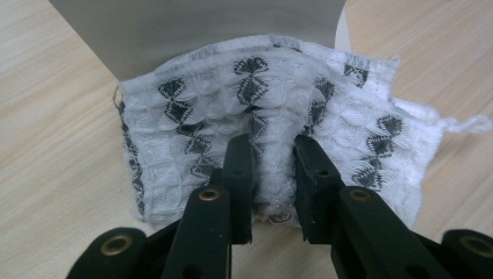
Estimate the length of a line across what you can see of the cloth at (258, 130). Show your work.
Actual size ≈ 18.9 cm
Endpoints: (124, 130), (486, 130)
Size in pixels = 486 − 124 = 362 px
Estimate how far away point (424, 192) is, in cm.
12.5
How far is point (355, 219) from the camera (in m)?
0.061
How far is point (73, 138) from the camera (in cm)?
14.7
